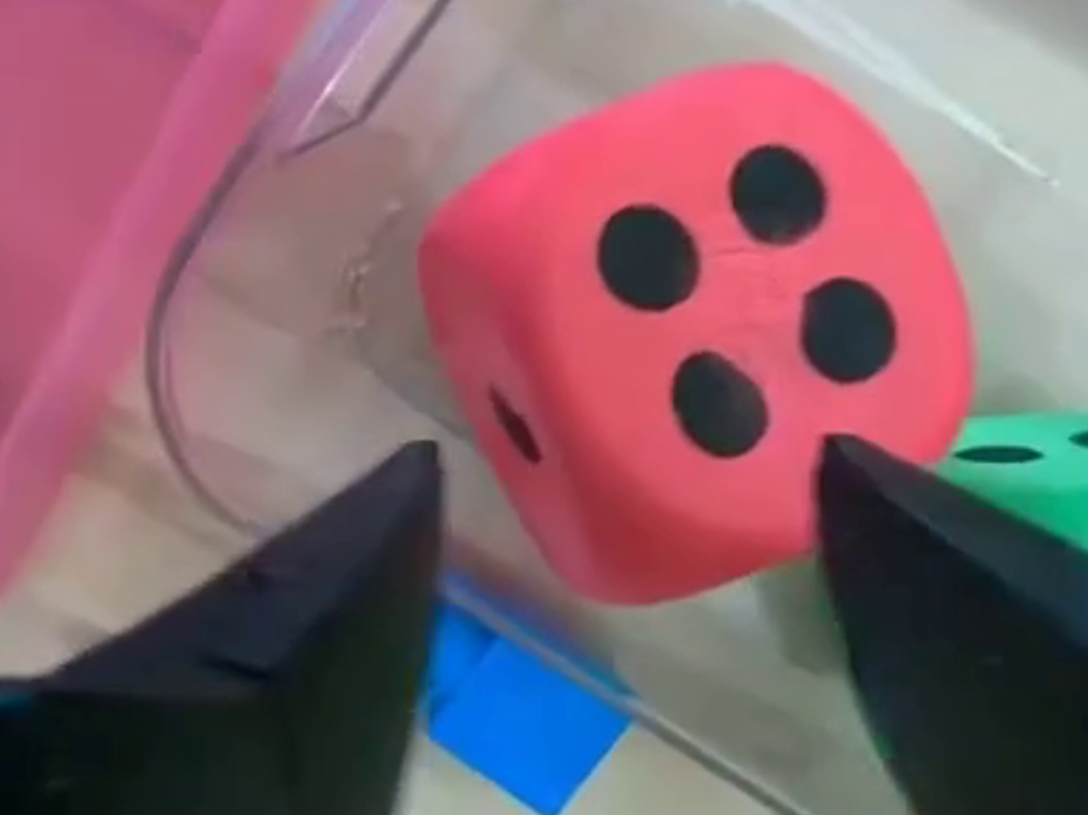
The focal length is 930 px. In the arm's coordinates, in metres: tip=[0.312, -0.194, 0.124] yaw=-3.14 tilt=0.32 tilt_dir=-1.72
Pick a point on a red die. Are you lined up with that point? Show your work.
Red die: pixel (751, 308)
Spot straight below the gripper: (624, 454)
Gap right in the image ≈ 0.019 m
Gap up in the image ≈ 0.022 m
Image right, in the arm's axes = (cos(yaw), sin(yaw)) = (cos(-3.14), sin(-3.14)) = (-1.000, -0.002)
Image up, in the arm's axes = (-sin(yaw), cos(yaw)) = (0.002, -1.000)
Move = gap right × image right + gap up × image up = 0.019 × (-1.000, -0.002) + 0.022 × (0.002, -1.000) = (-0.019, -0.022) m
Target = tip + move = (0.312, -0.194) + (-0.019, -0.022) = (0.293, -0.216) m
Distance to move = √((-0.019)² + (-0.022)²) = 0.029 m
Lined up (within 0.02 m)? 0.029 ≥ 0.02, so no
